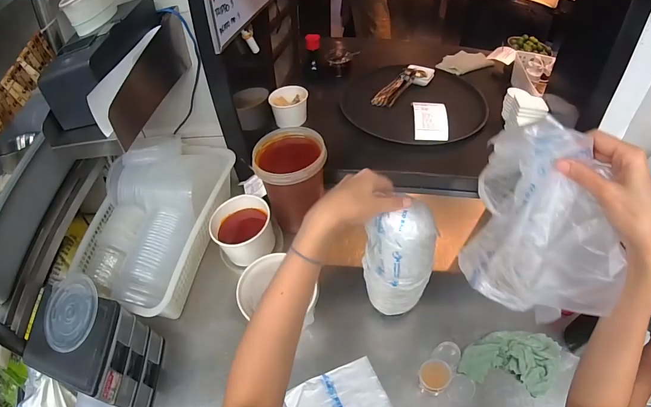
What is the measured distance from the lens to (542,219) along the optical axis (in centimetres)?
27.1

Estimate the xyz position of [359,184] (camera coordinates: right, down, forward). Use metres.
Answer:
(0.037, -0.020, 0.402)

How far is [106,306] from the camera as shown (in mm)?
512

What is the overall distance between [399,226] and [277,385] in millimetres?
228

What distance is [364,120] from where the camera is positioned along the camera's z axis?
94.6 centimetres

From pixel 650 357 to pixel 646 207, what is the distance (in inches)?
14.64

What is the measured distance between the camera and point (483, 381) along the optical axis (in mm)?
524

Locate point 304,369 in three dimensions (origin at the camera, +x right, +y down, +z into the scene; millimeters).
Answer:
(-47, 292, 612)

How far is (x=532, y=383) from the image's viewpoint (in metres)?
0.499

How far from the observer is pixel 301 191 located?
26.72 inches

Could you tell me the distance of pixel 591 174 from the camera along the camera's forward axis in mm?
249

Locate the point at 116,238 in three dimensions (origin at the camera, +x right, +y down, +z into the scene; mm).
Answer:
(-444, 54, 679)

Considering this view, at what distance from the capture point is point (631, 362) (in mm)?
233

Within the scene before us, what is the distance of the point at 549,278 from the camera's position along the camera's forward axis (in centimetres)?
27.5
